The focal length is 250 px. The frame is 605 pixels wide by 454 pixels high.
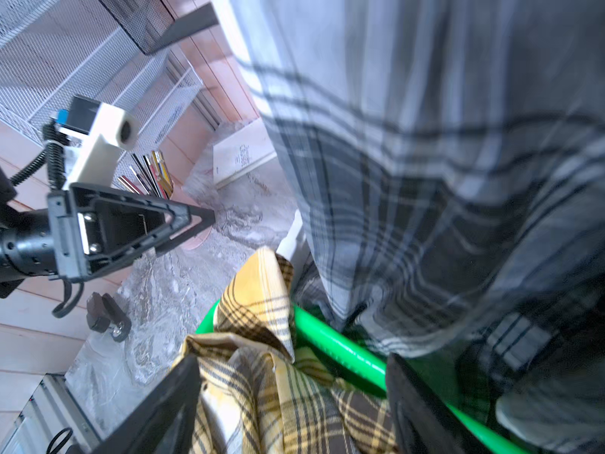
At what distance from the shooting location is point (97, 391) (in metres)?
0.469

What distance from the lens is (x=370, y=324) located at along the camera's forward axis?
0.217 m

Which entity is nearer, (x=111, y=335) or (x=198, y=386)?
(x=198, y=386)

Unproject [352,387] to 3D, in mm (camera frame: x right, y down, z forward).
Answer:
(43, 130, 223)

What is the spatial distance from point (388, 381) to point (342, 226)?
0.063m

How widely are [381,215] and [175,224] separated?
0.157 metres

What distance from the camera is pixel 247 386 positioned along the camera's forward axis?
0.712 feet

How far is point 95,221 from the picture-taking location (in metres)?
0.184

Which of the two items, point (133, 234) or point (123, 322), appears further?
point (123, 322)

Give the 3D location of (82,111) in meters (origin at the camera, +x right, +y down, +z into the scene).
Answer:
(-0.184, -0.090, 0.204)

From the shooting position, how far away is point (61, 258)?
0.592 ft

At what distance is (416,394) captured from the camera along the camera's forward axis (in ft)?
0.243

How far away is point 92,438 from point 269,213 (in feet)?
1.544

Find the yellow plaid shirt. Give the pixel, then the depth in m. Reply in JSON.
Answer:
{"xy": [259, 299], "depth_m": 0.271}

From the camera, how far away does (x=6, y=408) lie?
0.500 meters

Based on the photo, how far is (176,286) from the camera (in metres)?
0.519
